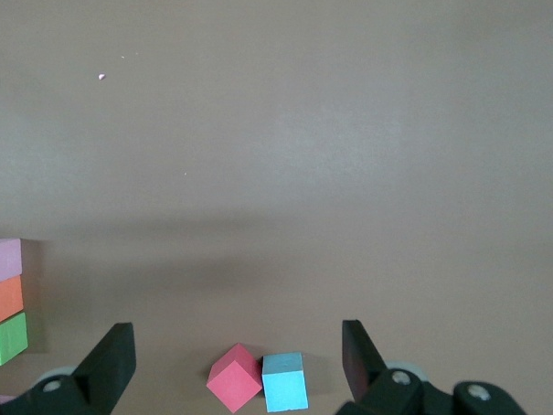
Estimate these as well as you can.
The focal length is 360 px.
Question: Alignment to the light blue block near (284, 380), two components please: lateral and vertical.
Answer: right by 4.6 cm / down by 25.1 cm

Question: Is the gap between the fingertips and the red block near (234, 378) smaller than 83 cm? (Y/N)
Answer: Y

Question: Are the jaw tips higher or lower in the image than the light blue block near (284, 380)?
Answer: higher

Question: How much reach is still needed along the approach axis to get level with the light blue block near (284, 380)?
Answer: roughly 32.8 cm

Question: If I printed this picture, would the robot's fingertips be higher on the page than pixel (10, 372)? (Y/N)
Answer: Y

